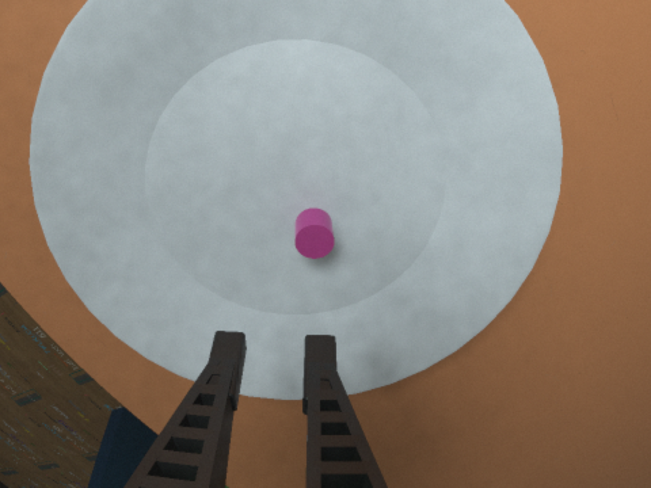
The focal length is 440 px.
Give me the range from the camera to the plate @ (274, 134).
Along the camera's viewing axis, the plate @ (274, 134) is 19.9cm out.

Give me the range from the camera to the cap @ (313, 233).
Along the camera's viewing axis, the cap @ (313, 233) is 20.7cm out.

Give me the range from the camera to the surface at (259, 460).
Along the camera's viewing axis, the surface at (259, 460) is 35.2cm out.

